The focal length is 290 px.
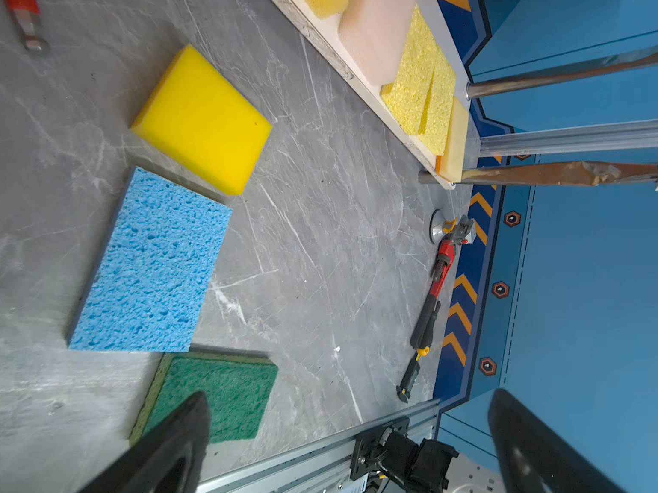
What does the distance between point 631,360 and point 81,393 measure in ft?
3.014

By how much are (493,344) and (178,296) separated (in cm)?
79.3

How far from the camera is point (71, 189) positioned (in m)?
0.202

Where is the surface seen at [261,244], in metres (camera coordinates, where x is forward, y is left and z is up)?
(0.312, 0.071, 0.002)

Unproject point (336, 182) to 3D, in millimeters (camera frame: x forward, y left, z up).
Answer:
(384, -11, 80)

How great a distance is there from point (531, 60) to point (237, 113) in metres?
0.677

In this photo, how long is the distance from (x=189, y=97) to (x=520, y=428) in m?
0.262

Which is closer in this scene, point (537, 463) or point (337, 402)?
point (537, 463)

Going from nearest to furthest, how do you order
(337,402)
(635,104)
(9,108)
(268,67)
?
1. (9,108)
2. (268,67)
3. (337,402)
4. (635,104)

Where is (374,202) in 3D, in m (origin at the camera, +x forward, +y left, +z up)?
(0.457, -0.075, 0.067)

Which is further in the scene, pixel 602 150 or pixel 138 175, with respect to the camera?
pixel 602 150

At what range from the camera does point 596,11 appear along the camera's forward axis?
1.523 ft

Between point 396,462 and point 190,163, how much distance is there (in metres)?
0.548

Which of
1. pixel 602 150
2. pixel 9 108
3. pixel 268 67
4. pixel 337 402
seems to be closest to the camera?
pixel 9 108

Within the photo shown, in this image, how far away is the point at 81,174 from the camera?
205 mm

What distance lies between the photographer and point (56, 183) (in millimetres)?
197

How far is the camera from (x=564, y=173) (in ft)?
1.325

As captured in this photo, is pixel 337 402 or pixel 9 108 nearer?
pixel 9 108

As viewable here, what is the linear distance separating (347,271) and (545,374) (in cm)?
61.6

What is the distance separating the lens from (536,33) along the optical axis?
532 millimetres

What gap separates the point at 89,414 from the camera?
22.5 centimetres

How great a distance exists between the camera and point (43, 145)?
0.625 feet

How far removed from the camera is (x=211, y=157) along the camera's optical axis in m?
0.239
